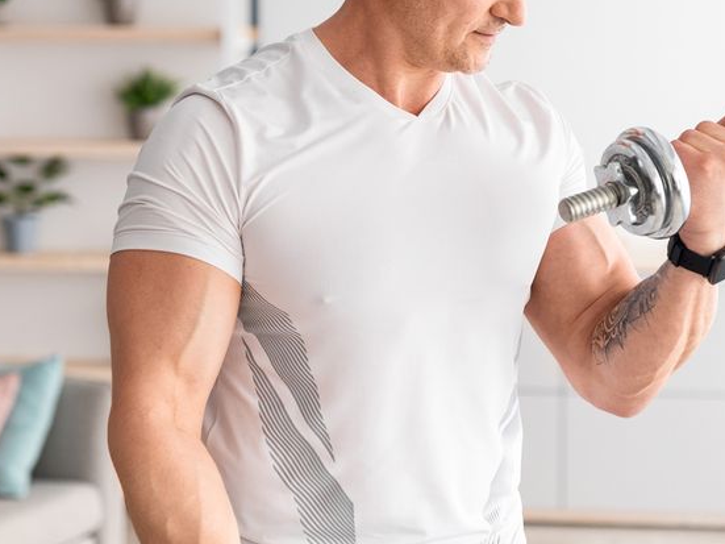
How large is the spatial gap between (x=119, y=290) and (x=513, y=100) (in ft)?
1.48

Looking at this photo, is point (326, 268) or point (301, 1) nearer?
point (326, 268)

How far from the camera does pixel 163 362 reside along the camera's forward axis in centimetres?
123

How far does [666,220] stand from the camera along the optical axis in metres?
1.28

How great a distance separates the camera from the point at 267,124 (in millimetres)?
1295

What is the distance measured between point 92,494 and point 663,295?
2555 mm

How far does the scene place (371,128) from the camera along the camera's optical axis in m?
1.33

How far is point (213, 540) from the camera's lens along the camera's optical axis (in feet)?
3.87

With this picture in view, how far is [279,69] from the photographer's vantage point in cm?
135

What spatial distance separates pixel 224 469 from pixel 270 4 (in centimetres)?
380

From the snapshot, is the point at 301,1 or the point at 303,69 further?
the point at 301,1

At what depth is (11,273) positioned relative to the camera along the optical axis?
518cm

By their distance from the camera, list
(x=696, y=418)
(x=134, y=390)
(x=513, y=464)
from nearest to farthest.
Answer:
(x=134, y=390) → (x=513, y=464) → (x=696, y=418)

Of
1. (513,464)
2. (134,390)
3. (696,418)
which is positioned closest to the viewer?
(134,390)

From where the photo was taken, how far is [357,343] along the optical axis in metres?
1.30

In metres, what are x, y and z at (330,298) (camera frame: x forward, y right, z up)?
(1.28, -0.03, -0.02)

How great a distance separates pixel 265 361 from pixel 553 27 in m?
3.71

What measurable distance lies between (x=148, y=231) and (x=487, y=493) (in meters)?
0.42

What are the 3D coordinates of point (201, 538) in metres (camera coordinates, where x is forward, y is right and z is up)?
(1.17, -0.13, -0.21)

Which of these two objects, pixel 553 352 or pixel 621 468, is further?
pixel 621 468

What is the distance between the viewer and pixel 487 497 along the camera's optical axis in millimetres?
1407

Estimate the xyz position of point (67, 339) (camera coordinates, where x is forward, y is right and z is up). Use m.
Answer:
(5.19, -1.03, -0.23)

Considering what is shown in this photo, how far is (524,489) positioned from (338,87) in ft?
11.4
